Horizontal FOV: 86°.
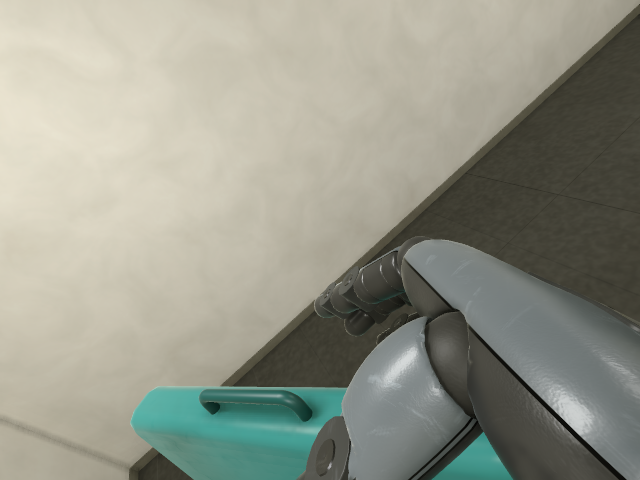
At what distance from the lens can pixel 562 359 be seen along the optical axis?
0.057 m

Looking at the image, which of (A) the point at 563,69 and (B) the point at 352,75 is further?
(A) the point at 563,69

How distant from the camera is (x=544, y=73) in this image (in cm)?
307.1

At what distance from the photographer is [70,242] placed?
1994mm

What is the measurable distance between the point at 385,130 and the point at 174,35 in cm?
151.1

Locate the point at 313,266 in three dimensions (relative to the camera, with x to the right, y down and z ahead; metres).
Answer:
(-0.052, 0.213, 2.756)

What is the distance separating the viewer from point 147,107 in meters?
1.923

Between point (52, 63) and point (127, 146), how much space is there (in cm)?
48.3

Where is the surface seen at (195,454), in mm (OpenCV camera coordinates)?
(-144, 249, 398)

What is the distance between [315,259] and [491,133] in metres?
1.943

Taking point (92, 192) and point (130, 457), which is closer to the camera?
point (92, 192)

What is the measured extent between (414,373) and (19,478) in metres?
2.964

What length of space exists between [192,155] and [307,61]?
37.18 inches

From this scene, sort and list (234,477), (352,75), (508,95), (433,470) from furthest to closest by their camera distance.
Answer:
(508,95) → (352,75) → (234,477) → (433,470)

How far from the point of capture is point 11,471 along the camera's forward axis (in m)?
2.002

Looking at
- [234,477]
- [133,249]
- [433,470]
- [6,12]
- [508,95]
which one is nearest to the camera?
[433,470]

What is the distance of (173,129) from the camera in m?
2.014

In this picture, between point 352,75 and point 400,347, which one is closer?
point 400,347

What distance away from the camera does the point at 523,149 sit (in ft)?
9.415

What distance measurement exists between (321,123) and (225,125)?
654 mm

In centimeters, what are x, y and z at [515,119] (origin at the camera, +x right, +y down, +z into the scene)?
(177.0, -109.1, 310.1)

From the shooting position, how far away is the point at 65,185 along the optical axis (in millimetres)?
1890

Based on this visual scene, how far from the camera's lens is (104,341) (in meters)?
2.272
